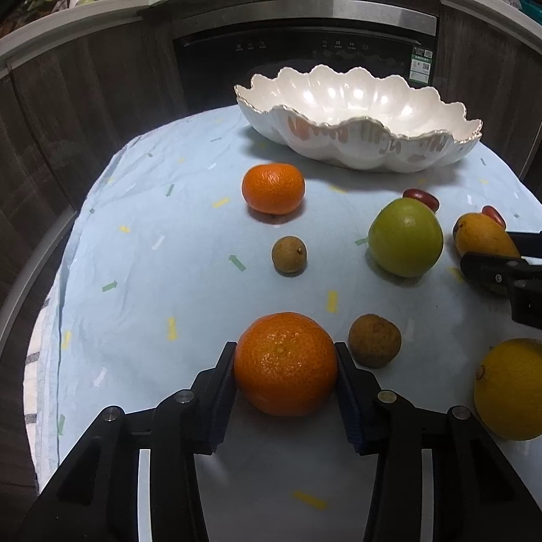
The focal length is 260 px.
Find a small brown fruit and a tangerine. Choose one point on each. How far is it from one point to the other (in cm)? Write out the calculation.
Small brown fruit: at (375, 339), depth ≈ 11.3 cm
Tangerine: at (284, 367), depth ≈ 9.2 cm
Offset in the image plane ≈ 4.3 cm
Depth offset = 11.3 - 9.2 = 2.1 cm
Straight-line distance = sqrt(offset in the image plane^2 + depth offset^2) = sqrt(4.3^2 + 2.1^2) = 4.8 cm
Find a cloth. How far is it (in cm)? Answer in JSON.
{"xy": [150, 294], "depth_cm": 15.6}
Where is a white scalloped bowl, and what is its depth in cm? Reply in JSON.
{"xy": [354, 119], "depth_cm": 14.5}
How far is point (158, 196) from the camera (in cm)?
21.7
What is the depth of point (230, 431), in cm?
10.9
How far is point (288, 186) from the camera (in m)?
0.17
